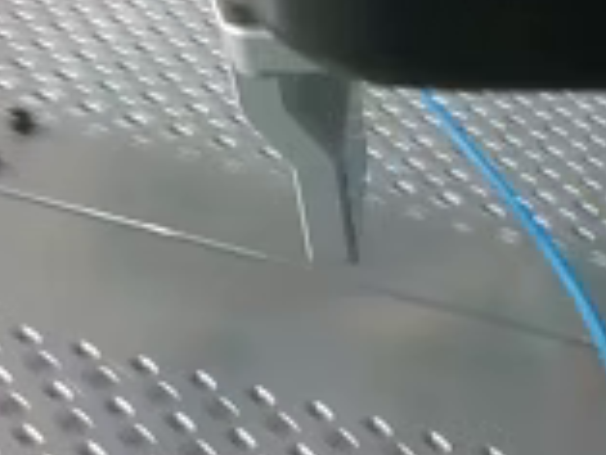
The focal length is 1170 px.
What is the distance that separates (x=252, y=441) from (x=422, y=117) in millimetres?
221

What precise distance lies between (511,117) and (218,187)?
0.520ft

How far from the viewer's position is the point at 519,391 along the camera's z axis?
1.349ft

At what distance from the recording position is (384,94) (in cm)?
56.6

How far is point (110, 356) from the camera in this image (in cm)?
40.7

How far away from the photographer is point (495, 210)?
498 millimetres

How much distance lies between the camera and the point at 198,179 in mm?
493

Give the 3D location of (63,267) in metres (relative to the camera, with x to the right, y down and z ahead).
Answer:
(-0.085, 0.014, 0.441)

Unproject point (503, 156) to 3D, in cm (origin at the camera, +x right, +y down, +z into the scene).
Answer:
(9.2, -3.3, 53.5)

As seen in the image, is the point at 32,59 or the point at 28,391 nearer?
the point at 28,391

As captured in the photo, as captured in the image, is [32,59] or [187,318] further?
[32,59]

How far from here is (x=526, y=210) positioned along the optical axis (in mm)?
473

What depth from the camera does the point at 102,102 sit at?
0.532m

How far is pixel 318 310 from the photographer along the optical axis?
435mm

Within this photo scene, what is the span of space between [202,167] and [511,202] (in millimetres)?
130

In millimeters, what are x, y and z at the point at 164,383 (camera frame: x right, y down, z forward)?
(-45, 51, 399)

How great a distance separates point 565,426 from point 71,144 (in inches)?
9.25

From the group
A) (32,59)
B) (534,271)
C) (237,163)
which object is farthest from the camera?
(32,59)

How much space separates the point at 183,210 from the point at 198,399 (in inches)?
4.06

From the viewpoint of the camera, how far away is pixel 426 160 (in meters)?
0.523

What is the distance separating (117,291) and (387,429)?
11.1 cm

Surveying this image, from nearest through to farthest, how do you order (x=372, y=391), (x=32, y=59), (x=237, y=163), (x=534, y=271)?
(x=372, y=391) < (x=534, y=271) < (x=237, y=163) < (x=32, y=59)

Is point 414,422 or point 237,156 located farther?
point 237,156
